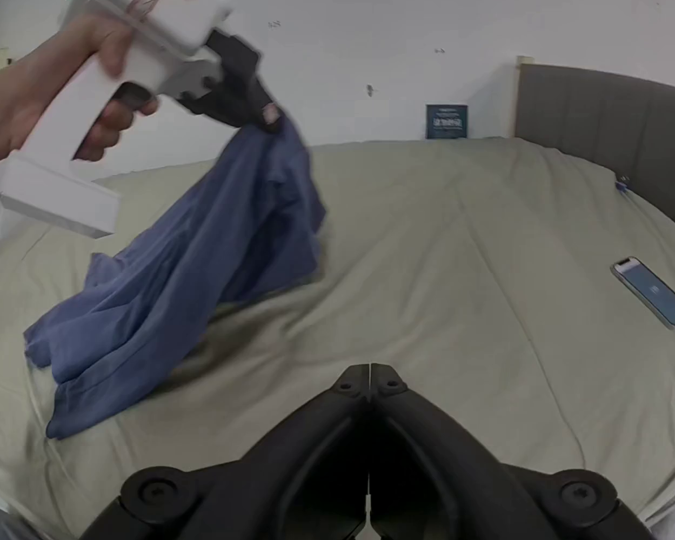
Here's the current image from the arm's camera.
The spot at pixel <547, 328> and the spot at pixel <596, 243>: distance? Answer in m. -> ~0.241 meters
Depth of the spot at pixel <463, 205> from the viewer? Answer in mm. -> ~522 millimeters
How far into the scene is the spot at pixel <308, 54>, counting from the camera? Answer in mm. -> ~914 millimeters
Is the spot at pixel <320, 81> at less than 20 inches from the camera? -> No
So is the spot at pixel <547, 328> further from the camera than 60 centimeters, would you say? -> No
